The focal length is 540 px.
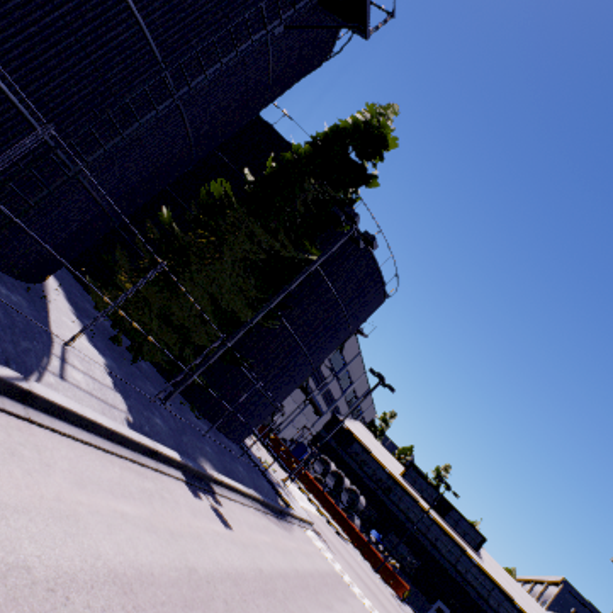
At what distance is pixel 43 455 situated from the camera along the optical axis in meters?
8.28

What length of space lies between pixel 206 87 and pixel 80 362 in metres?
7.79

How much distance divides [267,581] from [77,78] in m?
12.7

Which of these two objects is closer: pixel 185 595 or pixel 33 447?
pixel 33 447

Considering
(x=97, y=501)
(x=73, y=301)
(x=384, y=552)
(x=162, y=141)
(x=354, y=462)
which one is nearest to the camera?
(x=97, y=501)

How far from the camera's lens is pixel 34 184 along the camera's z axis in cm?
1220

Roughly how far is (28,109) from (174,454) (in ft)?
29.2

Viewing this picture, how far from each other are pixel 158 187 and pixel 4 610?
1378cm

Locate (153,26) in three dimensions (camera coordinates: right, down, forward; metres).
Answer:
(-3.41, -6.27, 11.39)

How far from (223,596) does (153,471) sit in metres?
3.35

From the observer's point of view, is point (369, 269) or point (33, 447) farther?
point (369, 269)

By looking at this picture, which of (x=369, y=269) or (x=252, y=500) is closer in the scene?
(x=252, y=500)

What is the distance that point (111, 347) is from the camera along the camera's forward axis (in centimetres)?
1981

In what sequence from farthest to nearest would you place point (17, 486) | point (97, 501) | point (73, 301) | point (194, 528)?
point (73, 301) > point (194, 528) > point (97, 501) > point (17, 486)

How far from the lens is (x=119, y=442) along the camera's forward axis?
467 inches

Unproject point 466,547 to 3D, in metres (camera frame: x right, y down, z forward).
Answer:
(16.71, 24.54, 60.57)

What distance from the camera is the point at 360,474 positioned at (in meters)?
64.3

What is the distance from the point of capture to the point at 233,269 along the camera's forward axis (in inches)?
862

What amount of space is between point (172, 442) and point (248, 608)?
684 cm

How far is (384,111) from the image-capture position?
25670 millimetres

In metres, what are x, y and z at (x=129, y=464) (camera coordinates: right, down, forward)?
(-3.60, 3.12, 11.71)

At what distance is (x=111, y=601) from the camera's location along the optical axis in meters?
6.96

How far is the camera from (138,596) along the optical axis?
7677 mm
